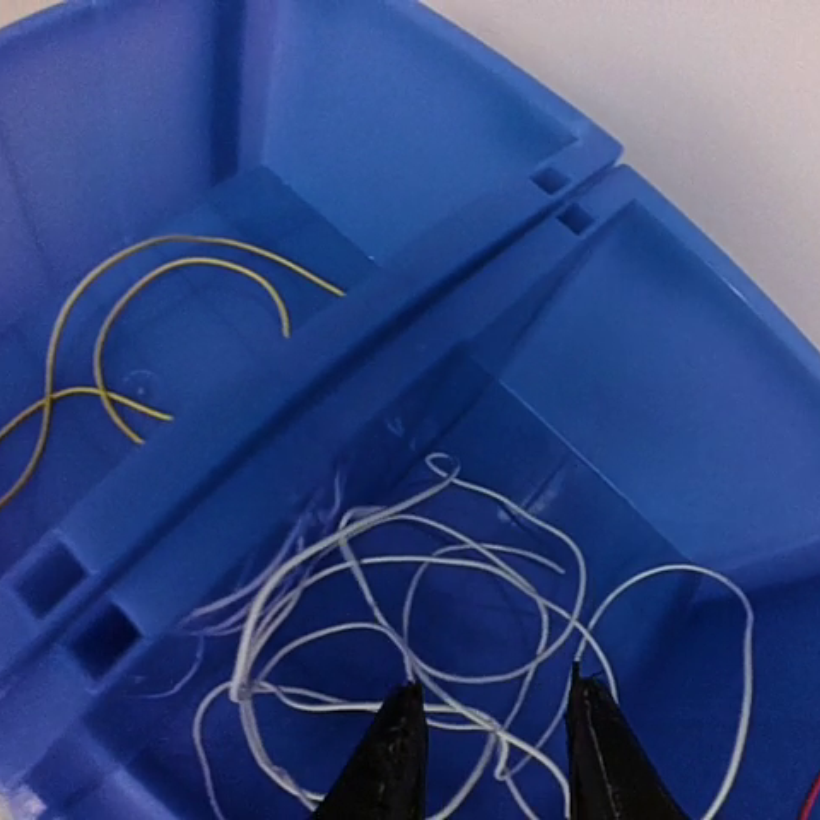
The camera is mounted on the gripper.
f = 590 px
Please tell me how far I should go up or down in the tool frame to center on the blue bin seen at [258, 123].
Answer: Up: 0.102 m.
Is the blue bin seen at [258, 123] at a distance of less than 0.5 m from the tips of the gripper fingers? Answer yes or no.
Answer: Yes.
